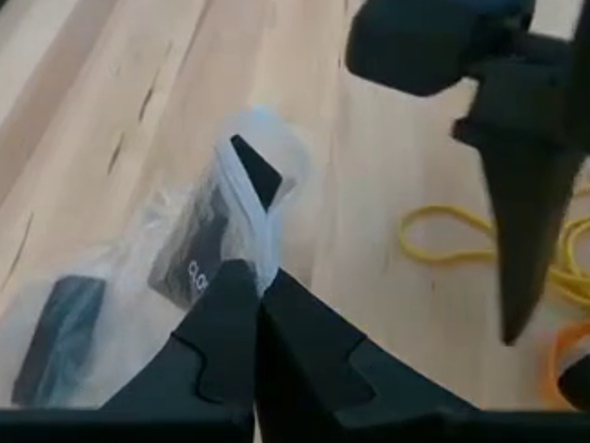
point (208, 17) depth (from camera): 35.1 centimetres
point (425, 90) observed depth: 17.9 centimetres
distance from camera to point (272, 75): 31.8 centimetres
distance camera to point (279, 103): 30.5 centimetres
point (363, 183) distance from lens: 27.3 centimetres
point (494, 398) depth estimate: 21.6 centimetres
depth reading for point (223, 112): 30.1 centimetres
